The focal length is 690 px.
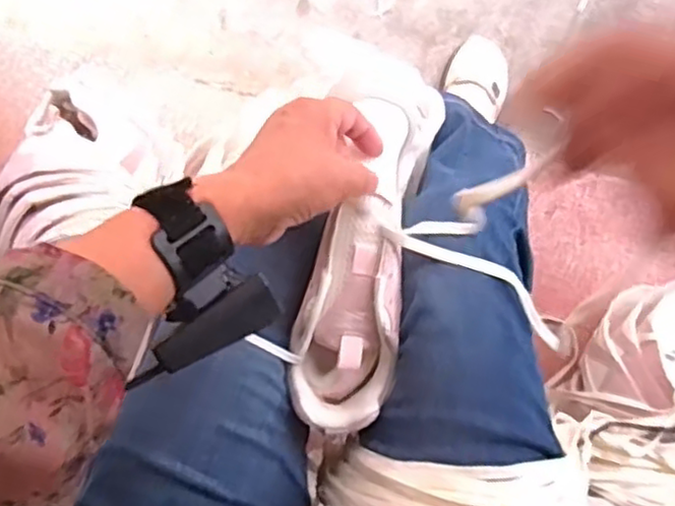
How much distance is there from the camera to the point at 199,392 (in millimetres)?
456

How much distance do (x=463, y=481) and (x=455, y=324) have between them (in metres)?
0.10

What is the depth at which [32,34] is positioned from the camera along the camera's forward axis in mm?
991

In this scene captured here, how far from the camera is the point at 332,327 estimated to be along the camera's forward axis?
1.525ft

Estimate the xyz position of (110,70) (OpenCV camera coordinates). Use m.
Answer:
(-0.317, -0.255, 0.979)

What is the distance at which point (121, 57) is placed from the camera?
0.99 meters

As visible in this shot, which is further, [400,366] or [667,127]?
[400,366]

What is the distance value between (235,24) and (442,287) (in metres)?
0.68

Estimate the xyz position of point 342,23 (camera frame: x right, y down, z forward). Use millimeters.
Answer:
(7, -331, 993)

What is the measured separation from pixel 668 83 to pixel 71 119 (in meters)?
0.71

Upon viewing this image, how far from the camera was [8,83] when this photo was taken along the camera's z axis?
976mm

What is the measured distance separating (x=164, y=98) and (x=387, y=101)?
23.15 inches

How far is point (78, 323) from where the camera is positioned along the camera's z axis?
297mm

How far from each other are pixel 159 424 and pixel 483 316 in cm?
22.5

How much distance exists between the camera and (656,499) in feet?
2.46

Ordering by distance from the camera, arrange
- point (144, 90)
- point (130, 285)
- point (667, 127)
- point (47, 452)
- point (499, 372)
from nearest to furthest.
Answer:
1. point (667, 127)
2. point (47, 452)
3. point (130, 285)
4. point (499, 372)
5. point (144, 90)

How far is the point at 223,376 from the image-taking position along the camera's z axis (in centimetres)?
45.8

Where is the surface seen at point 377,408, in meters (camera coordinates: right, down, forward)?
(0.028, 0.108, 0.476)

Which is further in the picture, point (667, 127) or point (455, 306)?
point (455, 306)

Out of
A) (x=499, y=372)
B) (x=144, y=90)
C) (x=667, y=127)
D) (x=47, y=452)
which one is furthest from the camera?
(x=144, y=90)

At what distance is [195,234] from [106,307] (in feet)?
0.18

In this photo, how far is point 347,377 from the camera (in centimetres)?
49.0

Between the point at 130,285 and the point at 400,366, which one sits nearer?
the point at 130,285
